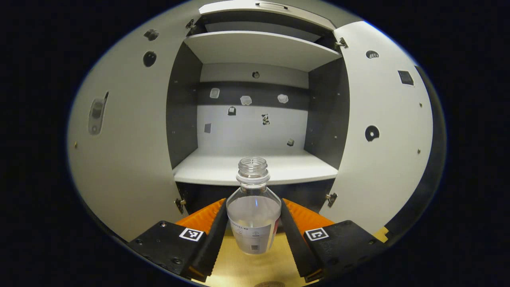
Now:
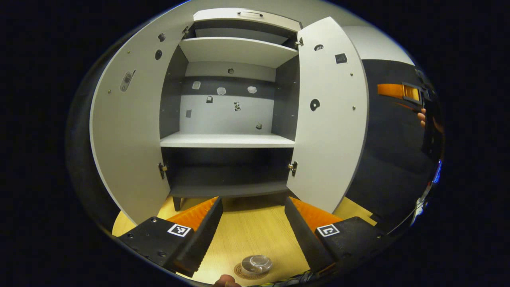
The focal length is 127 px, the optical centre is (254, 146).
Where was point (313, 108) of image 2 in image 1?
[369, 138]
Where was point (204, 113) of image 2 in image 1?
[226, 128]
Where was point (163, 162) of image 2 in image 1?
[181, 195]
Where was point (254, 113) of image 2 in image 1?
[285, 127]
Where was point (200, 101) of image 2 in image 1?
[221, 112]
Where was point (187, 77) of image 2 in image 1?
[203, 83]
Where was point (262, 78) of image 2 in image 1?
[294, 84]
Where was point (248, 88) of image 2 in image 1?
[278, 97]
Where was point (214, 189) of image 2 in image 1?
hidden
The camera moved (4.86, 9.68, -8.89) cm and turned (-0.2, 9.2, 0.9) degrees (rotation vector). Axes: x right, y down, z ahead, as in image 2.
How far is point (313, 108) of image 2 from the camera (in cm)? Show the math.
In image 1: (369, 138)
Lens distortion: too large to triangulate
Estimated depth ≈ 32.3 cm
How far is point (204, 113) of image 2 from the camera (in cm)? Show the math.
In image 1: (226, 128)
Lens distortion: too large to triangulate
Estimated depth ≈ 56.1 cm
